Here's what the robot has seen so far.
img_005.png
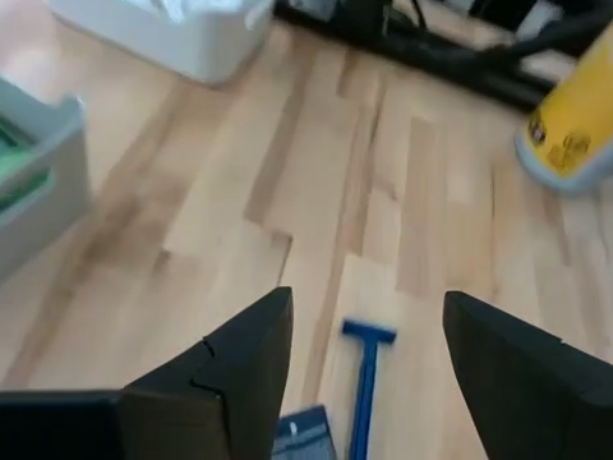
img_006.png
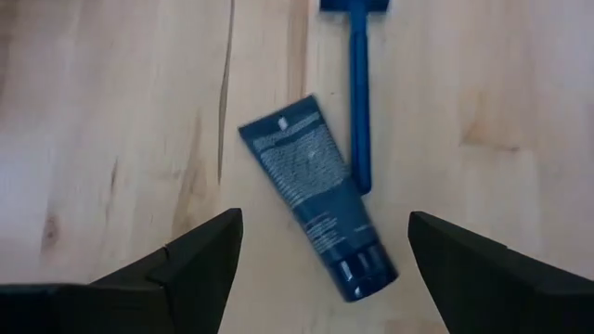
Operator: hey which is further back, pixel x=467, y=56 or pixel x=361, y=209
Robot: Pixel x=467, y=56
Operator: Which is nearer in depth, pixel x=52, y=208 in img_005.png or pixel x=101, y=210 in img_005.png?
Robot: Pixel x=52, y=208 in img_005.png
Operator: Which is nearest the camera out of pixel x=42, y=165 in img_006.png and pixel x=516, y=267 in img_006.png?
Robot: Pixel x=516, y=267 in img_006.png
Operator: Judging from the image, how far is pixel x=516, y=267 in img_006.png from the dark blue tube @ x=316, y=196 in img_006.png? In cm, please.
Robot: 9.5 cm
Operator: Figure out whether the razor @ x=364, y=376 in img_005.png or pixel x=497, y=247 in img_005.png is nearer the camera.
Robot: The razor @ x=364, y=376 in img_005.png
